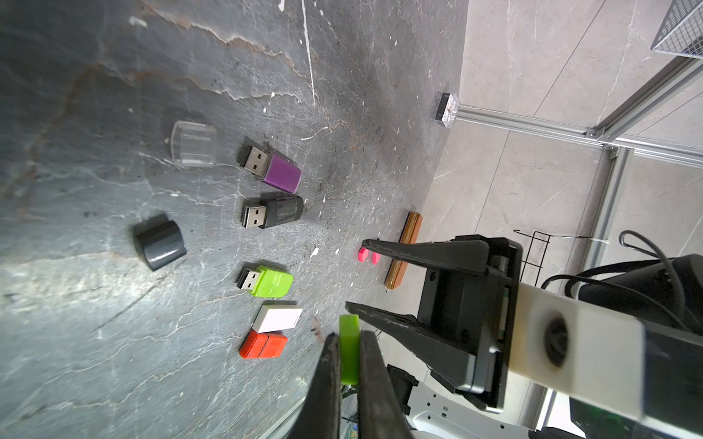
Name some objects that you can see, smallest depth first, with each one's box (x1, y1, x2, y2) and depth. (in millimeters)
1. clear plastic cap: [171, 121, 216, 167], 100 mm
2. black plastic cap: [137, 221, 187, 271], 101 mm
3. purple usb flash drive: [244, 147, 302, 194], 145 mm
4. black usb flash drive: [242, 196, 304, 228], 152 mm
5. red plastic block: [239, 330, 287, 359], 186 mm
6. white eraser: [252, 304, 302, 333], 194 mm

